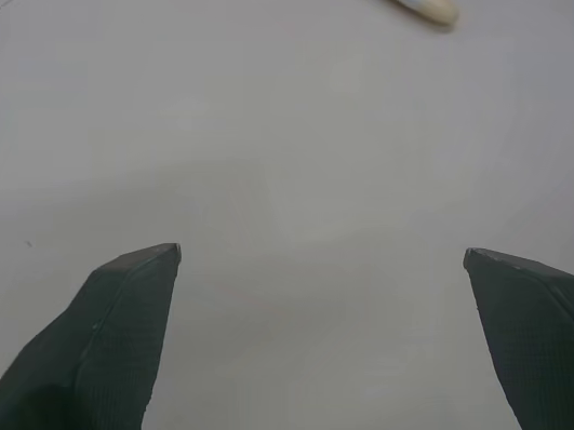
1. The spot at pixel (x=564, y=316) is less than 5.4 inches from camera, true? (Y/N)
Y
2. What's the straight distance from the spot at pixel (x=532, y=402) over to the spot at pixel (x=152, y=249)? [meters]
0.082 meters
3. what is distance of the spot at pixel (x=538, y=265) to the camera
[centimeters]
8.0 centimeters
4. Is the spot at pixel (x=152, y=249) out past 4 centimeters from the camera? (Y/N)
Y
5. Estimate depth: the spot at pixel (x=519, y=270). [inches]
3.1 inches
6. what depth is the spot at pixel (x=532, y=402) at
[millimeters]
72 millimeters
